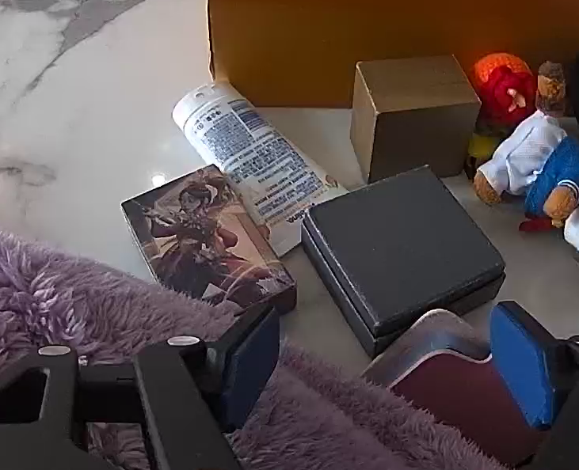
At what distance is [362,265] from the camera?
0.266 m

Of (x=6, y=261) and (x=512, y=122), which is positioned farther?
(x=512, y=122)

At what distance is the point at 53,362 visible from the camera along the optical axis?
0.093 metres

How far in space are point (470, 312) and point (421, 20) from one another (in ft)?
0.514

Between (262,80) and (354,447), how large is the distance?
0.746 feet

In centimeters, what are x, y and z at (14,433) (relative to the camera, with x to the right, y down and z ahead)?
(-3.9, 2.8, 7.2)

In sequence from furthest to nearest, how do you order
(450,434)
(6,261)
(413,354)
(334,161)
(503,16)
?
(334,161)
(503,16)
(413,354)
(450,434)
(6,261)

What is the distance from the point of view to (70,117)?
35.3cm

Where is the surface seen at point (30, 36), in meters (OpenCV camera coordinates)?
(-0.206, -0.146, 0.408)

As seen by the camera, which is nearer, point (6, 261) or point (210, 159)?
point (6, 261)

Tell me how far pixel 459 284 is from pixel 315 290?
7.0 centimetres

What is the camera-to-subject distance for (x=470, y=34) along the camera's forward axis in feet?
0.992

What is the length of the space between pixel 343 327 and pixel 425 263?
0.161ft

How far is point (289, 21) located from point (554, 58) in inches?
6.16

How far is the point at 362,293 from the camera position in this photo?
0.258 meters

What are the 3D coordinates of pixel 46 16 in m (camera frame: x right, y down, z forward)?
(-0.201, -0.167, 0.424)

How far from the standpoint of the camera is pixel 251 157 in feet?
1.043

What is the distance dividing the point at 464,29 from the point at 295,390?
0.718 feet

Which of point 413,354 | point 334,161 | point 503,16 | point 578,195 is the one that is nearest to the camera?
point 413,354

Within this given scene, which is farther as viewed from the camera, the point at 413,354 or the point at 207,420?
the point at 413,354

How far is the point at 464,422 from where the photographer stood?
0.218 m

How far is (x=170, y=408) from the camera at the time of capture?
0.082 meters

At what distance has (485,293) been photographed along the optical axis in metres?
0.272
